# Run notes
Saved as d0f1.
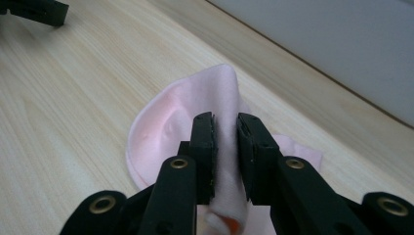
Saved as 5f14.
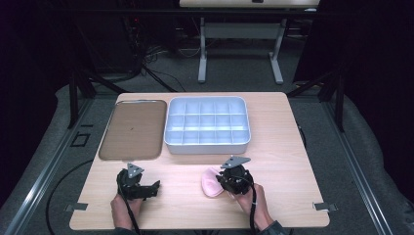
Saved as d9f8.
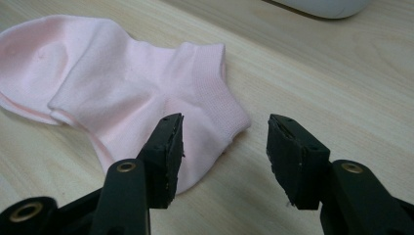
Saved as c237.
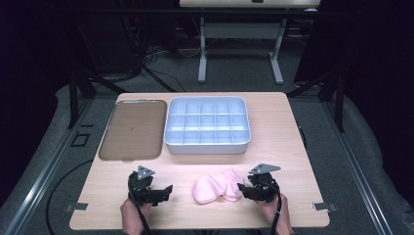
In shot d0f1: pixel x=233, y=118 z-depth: 4 in.
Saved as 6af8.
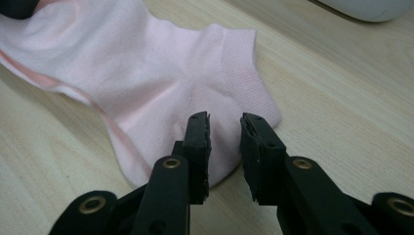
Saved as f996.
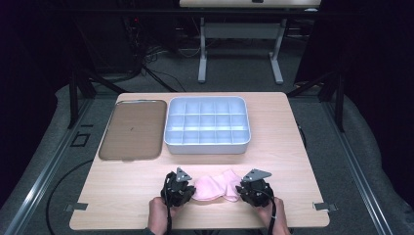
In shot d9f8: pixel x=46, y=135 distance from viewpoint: 5 in.
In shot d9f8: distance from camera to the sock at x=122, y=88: 6 in.
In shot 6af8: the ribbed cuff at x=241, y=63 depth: 5 in.
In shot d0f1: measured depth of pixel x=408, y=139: 6 in.
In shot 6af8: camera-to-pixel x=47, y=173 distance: 4 in.
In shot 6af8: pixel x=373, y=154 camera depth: 5 in.
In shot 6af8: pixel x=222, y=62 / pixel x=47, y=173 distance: 4 in.
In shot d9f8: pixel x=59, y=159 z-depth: 5 in.
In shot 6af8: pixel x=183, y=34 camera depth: 6 in.
